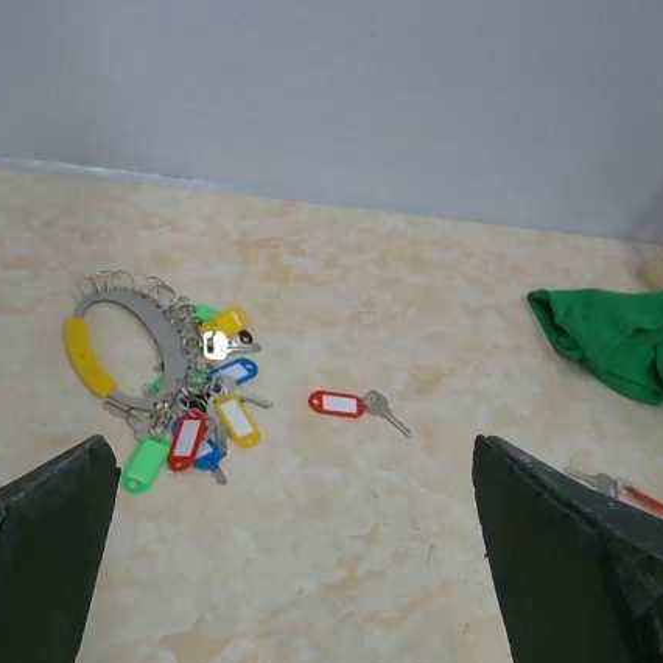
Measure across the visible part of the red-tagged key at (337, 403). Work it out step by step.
Actual size ≈ 5.0 cm
Edges: (308, 400), (365, 407)
Size in the image = √((365 - 308)² + (407 - 400)²) = 57 px
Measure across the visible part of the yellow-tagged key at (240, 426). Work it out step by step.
Actual size ≈ 4.8 cm
Edges: (222, 395), (252, 446)
Size in the image = √((252 - 222)² + (446 - 395)²) = 59 px
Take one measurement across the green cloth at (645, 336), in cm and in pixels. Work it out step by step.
Actual size ≈ 10.9 cm
Edges: (628, 396), (659, 291)
Size in the image = √((659 - 628)² + (396 - 291)²) = 109 px
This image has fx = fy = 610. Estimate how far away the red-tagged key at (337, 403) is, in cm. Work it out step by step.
Distance = focal length · actual size / size in the image = 610 · 5.0 / 57 = 53.5 cm
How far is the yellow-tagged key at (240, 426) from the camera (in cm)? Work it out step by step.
Distance = focal length · actual size / size in the image = 610 · 4.8 / 59 = 49.6 cm
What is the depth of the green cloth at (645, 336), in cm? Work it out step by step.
Distance = focal length · actual size / size in the image = 610 · 10.9 / 109 = 61.0 cm
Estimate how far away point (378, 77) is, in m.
0.596
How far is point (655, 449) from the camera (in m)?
0.591
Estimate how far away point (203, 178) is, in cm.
65.2
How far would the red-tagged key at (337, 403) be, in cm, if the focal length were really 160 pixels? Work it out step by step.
Distance = focal length · actual size / size in the image = 160 · 5.0 / 57 = 14.0 cm
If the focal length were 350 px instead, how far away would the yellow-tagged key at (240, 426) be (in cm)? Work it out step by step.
Distance = focal length · actual size / size in the image = 350 · 4.8 / 59 = 28.5 cm
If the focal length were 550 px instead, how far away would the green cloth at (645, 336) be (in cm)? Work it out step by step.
Distance = focal length · actual size / size in the image = 550 · 10.9 / 109 = 55.0 cm
